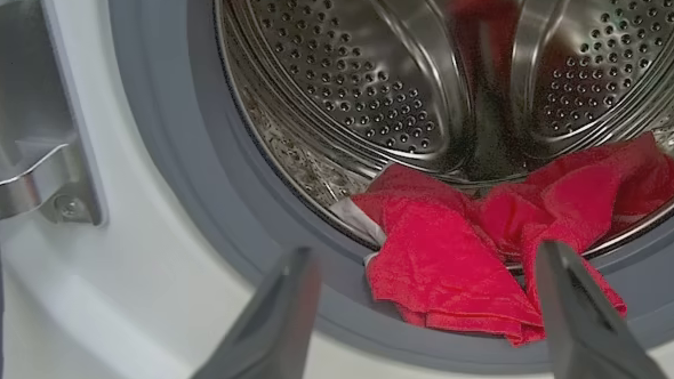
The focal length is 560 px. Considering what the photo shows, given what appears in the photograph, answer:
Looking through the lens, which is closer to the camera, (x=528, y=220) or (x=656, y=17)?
(x=528, y=220)

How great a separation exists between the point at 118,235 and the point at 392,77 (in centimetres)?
36.2

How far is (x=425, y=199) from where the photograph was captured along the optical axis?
33.9cm

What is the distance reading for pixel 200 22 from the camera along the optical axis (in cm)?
22.7

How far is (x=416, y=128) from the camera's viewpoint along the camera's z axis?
59.8 cm

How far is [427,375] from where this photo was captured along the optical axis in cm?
30.8

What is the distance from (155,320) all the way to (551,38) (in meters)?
0.43

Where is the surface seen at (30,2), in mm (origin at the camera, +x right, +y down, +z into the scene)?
(-106, -66, 213)

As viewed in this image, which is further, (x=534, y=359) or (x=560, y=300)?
(x=534, y=359)

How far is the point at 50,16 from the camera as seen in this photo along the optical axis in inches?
8.54

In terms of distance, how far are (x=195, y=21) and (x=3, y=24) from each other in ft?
0.21

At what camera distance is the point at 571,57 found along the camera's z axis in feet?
1.76

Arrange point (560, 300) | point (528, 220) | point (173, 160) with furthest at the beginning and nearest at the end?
point (528, 220) → point (173, 160) → point (560, 300)

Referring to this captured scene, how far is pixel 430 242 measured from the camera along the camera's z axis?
12.43 inches

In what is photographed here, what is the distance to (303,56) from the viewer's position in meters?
0.57

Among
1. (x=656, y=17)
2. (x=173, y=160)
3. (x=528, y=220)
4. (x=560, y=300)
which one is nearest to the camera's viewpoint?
(x=560, y=300)

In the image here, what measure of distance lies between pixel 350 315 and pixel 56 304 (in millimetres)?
134

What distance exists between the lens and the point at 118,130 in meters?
0.24

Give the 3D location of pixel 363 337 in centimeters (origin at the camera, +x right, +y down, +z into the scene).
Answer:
(1.5, 7.6, 29.4)

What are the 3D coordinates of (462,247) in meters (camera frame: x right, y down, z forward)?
(0.072, 0.034, 0.317)

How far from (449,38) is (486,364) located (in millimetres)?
351

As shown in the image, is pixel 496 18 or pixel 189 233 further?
pixel 496 18

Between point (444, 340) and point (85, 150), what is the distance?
0.19 meters
